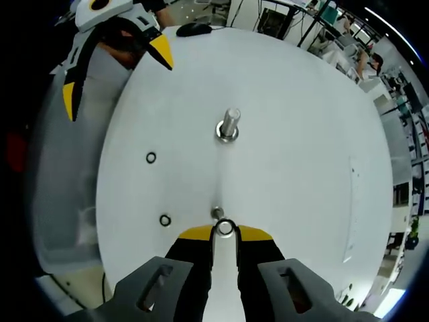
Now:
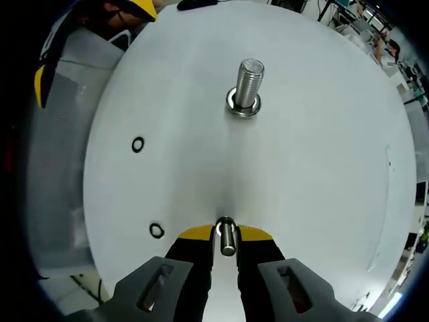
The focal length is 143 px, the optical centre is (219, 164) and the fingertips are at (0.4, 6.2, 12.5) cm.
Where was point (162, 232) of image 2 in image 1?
[169, 221]
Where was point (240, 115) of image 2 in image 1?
[224, 141]
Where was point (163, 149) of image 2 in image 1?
[170, 162]
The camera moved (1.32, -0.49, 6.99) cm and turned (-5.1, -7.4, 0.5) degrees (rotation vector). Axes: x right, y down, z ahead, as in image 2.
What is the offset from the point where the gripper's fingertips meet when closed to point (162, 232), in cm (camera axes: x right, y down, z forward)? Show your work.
In image 1: (169, 221)
Lens distortion: noticeable, but triangulation still works here
Without the rotation = (169, 221) rotated by (5.1, 7.4, -0.5) degrees = (191, 205)
Parallax in x = 191 - 162 = 29 px
Pixels from centre = 191 - 219 = -28 px
Depth = (focal length * move right - pixels from centre * move ahead) / parallax = (143 * 1.32 - (-28) * 6.99) / 29 = (188.76 - (-195.72)) / 29 = 384.48 / 29 = 13.3 cm
Right of the camera ≈ -6.2 cm
Down from the camera ≈ 7.4 cm
From the fingertips = (right, down, depth) - fingertips = (-6.2, 7.4, 13.3) - (0.4, 6.2, 12.5) = (-6.6, 1.2, 0.8) cm
Between the fingers? no
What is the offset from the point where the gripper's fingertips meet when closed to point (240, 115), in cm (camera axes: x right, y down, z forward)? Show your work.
In image 1: (224, 141)
Lens distortion: too large to triangulate
Estimated depth ≈ 13.4 cm
Right of the camera ≈ 2.1 cm
Down from the camera ≈ -4.8 cm
From the fingertips = (right, down, depth) - fingertips = (2.1, -4.8, 13.4) - (0.4, 6.2, 12.5) = (1.7, -11.0, 0.9) cm
Between the fingers? no
